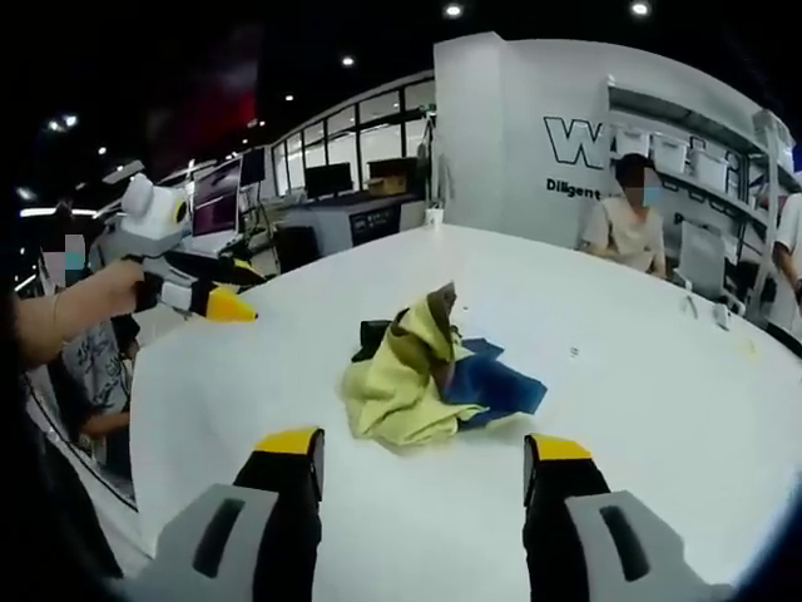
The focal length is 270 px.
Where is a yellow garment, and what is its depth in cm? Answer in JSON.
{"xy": [394, 406], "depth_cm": 25.2}
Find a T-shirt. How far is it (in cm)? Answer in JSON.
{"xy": [617, 226], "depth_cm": 89.0}
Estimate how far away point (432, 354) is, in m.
0.27
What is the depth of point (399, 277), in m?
0.60
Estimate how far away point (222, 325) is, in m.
0.46
